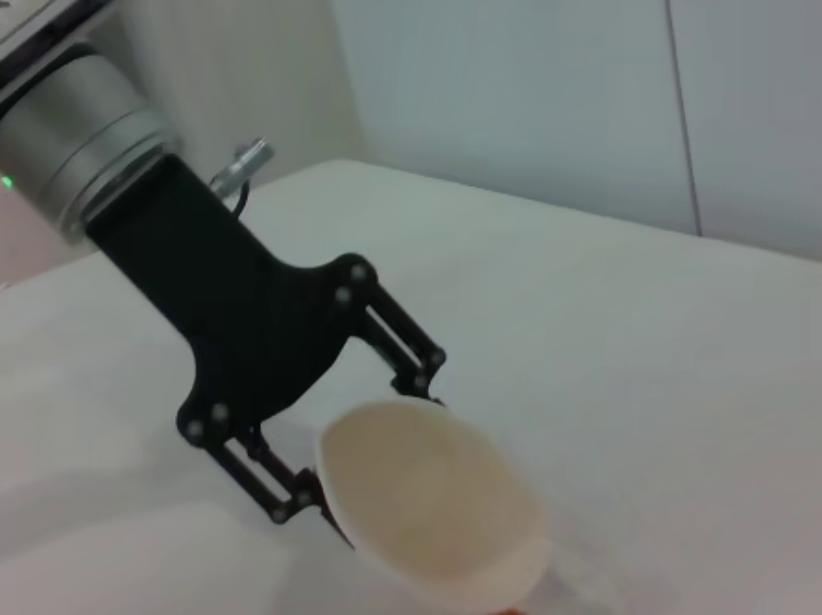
(1) Give the depth of the cup at (x=435, y=499) relative to the camera. Answer in a sentence.
Solution: From the viewpoint of this photo, the cup at (x=435, y=499) is 37.3 cm away.
(2) For a 9.1 cm opening, is the cup at (x=435, y=499) narrow enough? True or false?
Solution: true
(3) Need to know how long the cup at (x=435, y=499) is before moving on. Answer in a sentence.
Solution: Tip to tip, the cup at (x=435, y=499) measures about 8.3 cm.
